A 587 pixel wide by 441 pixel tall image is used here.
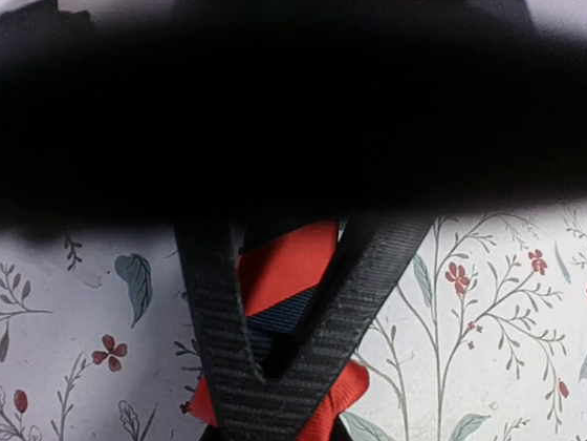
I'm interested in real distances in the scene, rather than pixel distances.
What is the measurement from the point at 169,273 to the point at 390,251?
0.09 meters

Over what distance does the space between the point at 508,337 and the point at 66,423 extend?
19.0 cm

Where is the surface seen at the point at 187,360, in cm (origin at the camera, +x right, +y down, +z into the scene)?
(-3.6, 4.7, 11.1)

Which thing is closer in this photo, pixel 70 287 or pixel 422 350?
pixel 70 287

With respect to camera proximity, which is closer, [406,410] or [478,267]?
[406,410]

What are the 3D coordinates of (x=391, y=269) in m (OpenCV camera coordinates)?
(0.018, 0.009, 0.064)

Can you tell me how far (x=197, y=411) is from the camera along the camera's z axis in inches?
2.88

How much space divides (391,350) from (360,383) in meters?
0.06

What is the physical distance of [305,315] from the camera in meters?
0.07

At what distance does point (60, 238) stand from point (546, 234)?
0.903 feet

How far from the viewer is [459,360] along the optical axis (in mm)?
136

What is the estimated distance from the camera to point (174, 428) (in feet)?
0.32

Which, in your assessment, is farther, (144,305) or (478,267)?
(478,267)

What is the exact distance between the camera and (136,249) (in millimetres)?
128

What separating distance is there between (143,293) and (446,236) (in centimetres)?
14.4

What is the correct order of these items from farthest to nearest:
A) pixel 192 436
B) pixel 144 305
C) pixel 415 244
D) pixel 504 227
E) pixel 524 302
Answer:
pixel 504 227 > pixel 524 302 > pixel 144 305 > pixel 192 436 > pixel 415 244

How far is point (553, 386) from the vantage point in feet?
0.45

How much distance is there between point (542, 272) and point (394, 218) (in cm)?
17.8

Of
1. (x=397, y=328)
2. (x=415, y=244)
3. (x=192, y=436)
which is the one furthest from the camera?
(x=397, y=328)

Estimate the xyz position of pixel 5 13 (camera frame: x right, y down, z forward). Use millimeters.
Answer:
(-75, -56, 62)

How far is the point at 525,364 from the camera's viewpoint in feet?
0.47

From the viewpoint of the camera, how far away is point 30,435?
8.0 centimetres

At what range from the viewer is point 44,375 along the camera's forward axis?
9.3 centimetres
